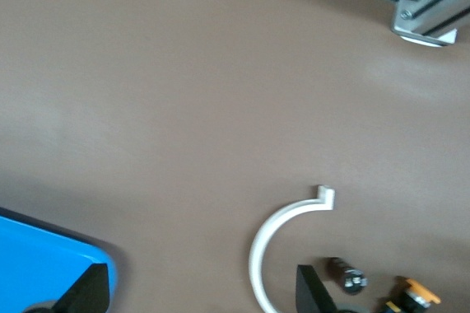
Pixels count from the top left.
### In terms of the image's left and right, which way does the blue tray at (17, 265) go to reach the capacitor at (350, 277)?
Right.

### Does the capacitor exceed the width that fits between gripper fingers opened to 10 mm? (Y/N)
Y.

